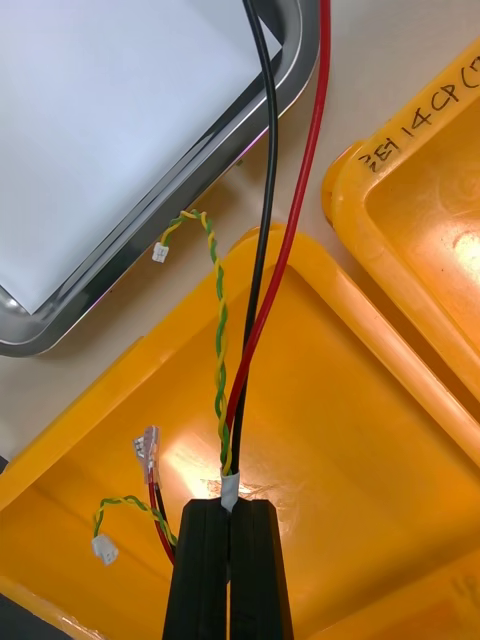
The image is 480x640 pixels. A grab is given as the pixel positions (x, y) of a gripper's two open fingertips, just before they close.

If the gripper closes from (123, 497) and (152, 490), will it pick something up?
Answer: No

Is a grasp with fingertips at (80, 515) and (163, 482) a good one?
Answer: No

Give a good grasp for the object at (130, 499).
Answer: [[118, 481], [143, 508]]

